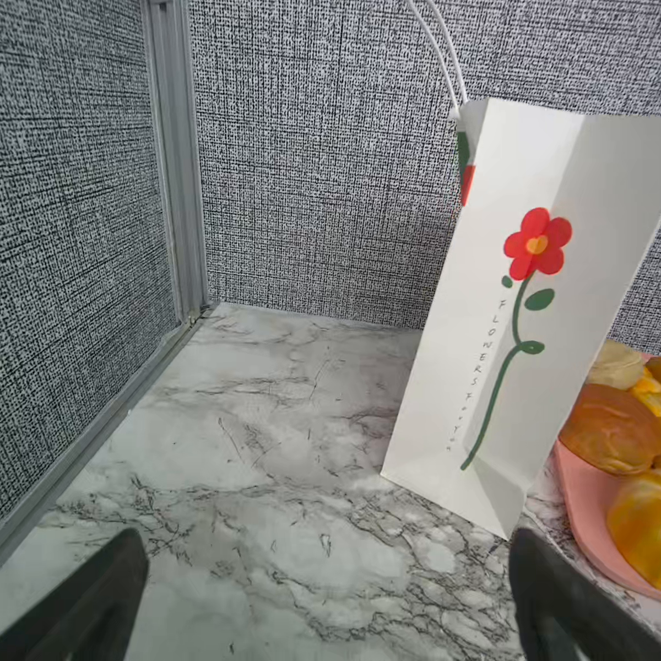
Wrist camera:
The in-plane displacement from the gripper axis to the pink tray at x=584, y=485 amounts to 237 mm to the right and 170 mm down.
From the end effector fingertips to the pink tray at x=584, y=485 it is 342 mm.
